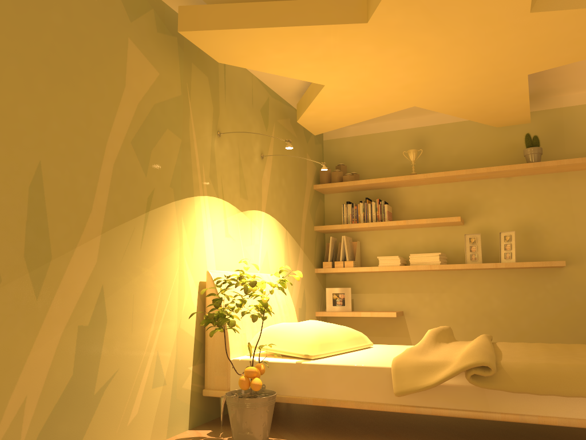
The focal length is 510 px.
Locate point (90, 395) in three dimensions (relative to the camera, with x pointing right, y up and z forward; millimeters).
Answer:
(-884, -766, 2216)

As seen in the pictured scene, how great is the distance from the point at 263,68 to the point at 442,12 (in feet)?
3.72

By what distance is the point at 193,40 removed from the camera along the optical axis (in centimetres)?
284

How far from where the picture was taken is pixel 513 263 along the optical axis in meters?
4.08

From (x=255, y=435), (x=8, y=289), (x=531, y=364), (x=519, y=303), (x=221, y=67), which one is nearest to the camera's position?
(x=8, y=289)

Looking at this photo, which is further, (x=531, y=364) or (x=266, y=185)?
(x=266, y=185)

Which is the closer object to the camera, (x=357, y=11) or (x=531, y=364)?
(x=531, y=364)

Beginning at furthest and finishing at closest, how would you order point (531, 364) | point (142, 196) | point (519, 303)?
point (519, 303)
point (142, 196)
point (531, 364)

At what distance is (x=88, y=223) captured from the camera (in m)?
2.27

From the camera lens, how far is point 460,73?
3.31 meters

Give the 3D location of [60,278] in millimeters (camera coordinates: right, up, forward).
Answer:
(-967, -242, 2115)

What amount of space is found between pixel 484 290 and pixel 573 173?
122 cm

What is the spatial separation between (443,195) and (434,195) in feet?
0.29

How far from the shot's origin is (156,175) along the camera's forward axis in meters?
2.73

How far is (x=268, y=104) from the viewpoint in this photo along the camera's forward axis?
4.07 meters

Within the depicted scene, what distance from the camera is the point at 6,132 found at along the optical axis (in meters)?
1.93

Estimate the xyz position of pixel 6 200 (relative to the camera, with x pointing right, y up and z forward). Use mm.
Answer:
(-1079, 74, 1912)

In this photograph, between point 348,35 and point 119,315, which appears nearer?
point 119,315

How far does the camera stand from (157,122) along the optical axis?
2.77 meters

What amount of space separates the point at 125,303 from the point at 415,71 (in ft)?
7.40

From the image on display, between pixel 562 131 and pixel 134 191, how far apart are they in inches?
142

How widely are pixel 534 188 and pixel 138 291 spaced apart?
11.3 feet

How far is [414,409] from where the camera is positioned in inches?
96.1
